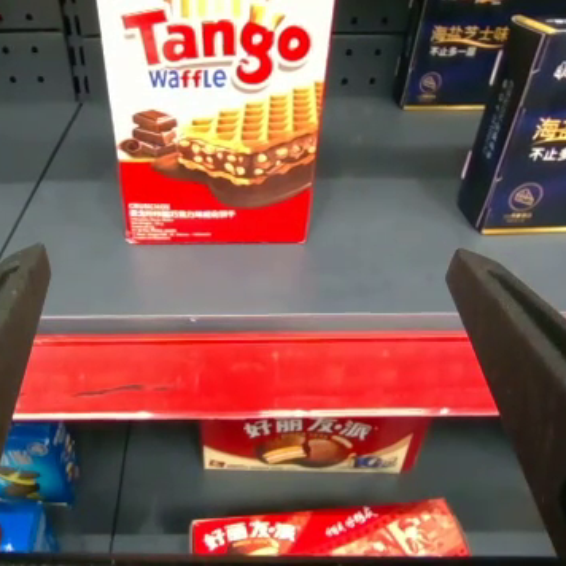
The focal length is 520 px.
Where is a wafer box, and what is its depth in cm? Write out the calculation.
Pixel: (218, 112)
Opposite edges: (112, 119), (321, 119)
Size in the image = 321 - 112 = 209 px
Actual size ≈ 9.6 cm
Depth = focal length * actual size / size in the image = 520 * 9.6 / 209 = 23.9 cm
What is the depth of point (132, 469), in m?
0.606
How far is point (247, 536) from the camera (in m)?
0.447
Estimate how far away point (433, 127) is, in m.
0.398
